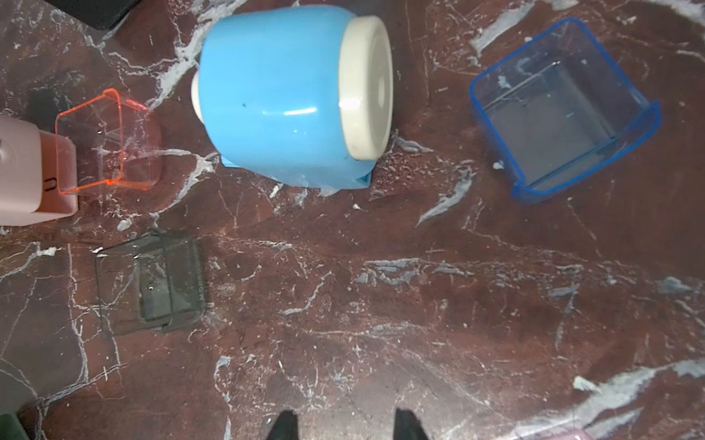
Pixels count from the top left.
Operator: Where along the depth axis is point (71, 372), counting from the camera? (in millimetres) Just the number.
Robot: 251
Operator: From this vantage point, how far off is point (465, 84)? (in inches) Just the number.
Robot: 7
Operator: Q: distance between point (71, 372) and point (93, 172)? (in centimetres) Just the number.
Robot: 14
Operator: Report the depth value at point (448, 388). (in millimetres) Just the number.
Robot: 180
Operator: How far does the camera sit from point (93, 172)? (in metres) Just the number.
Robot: 0.26
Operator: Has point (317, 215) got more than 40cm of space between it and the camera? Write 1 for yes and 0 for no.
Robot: 0
